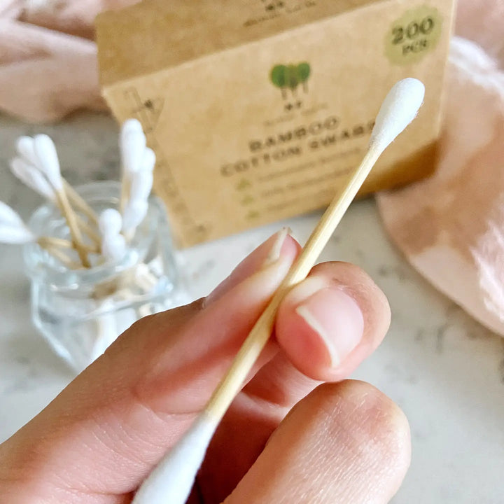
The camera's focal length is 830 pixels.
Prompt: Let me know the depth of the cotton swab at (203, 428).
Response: About 11.0cm from the camera.

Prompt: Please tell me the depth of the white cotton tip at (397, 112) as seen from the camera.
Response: That's 12.5cm.

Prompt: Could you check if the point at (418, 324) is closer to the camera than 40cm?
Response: yes

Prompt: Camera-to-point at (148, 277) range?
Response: About 18.1cm from the camera.

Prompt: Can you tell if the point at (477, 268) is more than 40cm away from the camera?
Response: no

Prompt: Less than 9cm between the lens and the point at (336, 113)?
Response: no

